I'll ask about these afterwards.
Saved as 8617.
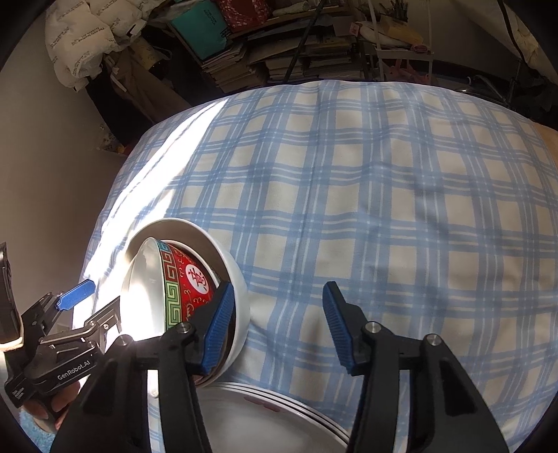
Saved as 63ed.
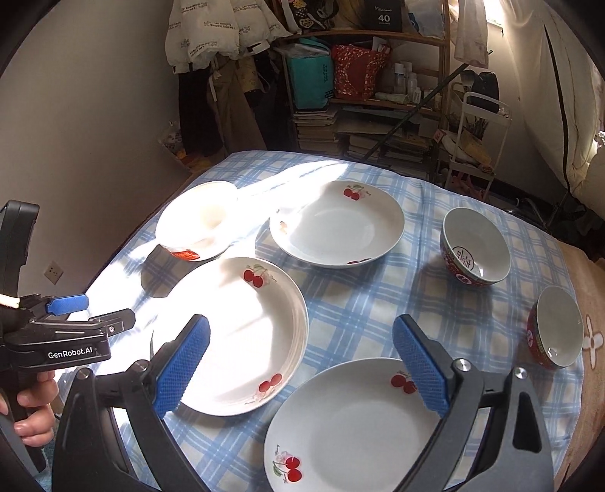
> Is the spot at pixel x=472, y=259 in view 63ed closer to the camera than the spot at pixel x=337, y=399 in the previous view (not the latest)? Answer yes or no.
No
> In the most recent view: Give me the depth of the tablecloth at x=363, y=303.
Roughly 255 millimetres
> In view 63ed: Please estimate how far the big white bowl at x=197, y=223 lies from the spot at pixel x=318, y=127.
Roughly 816 millimetres
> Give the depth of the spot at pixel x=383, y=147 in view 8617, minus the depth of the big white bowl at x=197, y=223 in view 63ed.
-197 millimetres
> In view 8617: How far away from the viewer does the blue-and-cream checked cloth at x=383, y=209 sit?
Roughly 155 millimetres
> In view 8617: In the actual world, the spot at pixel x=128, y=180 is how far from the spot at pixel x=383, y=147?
Roughly 426 millimetres
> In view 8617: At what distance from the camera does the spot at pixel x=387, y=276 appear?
Roughly 137 millimetres
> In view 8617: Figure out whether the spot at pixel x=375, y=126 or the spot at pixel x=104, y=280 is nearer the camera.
The spot at pixel x=375, y=126
